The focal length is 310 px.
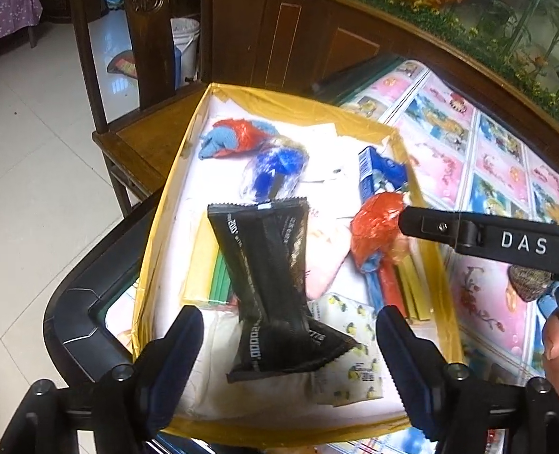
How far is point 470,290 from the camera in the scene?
0.285m

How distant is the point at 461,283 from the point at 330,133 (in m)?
0.219

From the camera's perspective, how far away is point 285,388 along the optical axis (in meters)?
0.175

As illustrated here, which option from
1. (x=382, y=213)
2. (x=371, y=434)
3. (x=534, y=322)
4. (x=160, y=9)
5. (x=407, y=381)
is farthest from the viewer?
(x=160, y=9)

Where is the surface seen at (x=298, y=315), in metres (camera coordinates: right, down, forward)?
(0.010, 0.047, 0.158)

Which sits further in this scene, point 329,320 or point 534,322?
point 534,322

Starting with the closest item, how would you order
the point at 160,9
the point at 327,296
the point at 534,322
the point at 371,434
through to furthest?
the point at 371,434, the point at 327,296, the point at 534,322, the point at 160,9

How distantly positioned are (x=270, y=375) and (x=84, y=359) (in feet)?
0.477

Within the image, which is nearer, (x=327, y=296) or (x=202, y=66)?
(x=327, y=296)

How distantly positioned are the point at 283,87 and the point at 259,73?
17.8 centimetres

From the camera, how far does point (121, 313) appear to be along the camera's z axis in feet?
0.683

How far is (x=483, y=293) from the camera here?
11.24 inches

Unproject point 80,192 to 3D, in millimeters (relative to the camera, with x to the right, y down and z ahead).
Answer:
(-883, -154, 1142)

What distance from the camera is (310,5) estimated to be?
3.926ft

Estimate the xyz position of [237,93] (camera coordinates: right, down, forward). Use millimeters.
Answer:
(-48, -148, 315)

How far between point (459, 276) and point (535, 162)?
514mm

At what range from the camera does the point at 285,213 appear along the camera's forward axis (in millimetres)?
214

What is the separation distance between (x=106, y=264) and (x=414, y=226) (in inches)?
9.31

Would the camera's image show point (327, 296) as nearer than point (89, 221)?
Yes

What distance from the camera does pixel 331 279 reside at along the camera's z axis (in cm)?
23.1

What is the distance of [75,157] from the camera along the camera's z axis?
1.249m

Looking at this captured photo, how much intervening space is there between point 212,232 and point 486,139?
0.583 meters

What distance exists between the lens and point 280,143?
0.948 feet
